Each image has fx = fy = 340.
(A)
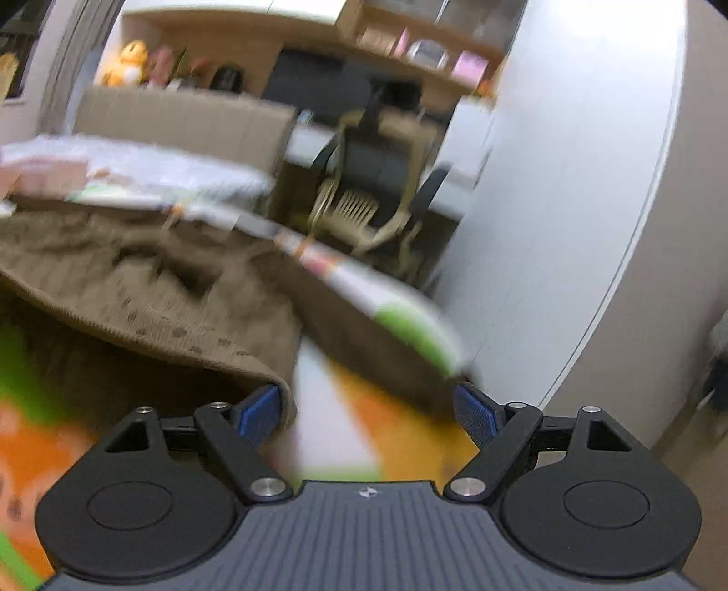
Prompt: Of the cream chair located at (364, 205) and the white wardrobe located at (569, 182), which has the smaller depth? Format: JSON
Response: {"answer": "white wardrobe"}

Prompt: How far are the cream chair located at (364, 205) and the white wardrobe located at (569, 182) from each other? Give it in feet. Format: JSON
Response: {"answer_ft": 2.7}

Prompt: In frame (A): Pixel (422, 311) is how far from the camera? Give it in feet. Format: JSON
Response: {"answer_ft": 1.8}

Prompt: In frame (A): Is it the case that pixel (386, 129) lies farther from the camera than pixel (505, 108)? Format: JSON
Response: {"answer": false}

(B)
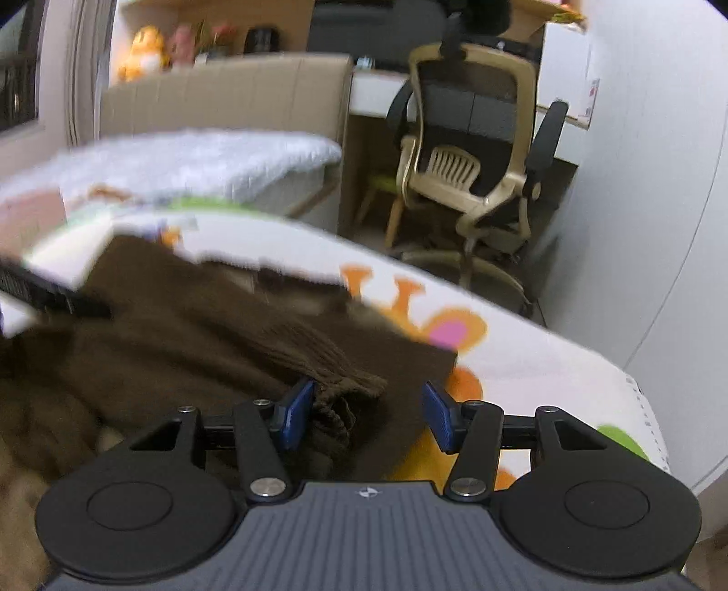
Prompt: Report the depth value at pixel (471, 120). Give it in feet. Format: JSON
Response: {"answer_ft": 3.4}

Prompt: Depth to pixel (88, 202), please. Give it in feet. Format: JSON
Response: {"answer_ft": 1.5}

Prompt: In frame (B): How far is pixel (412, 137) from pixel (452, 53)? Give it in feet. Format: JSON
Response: {"answer_ft": 1.3}

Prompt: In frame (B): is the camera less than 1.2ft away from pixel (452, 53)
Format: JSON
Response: {"answer": false}

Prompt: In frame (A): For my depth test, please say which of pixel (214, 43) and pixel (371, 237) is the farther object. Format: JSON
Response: {"answer": "pixel (214, 43)"}

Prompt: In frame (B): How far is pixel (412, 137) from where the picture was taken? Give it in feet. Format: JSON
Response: {"answer_ft": 3.5}

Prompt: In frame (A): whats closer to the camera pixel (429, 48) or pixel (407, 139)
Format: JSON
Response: {"answer": "pixel (407, 139)"}

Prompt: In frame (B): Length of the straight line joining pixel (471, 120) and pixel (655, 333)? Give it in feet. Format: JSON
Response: {"answer_ft": 3.0}

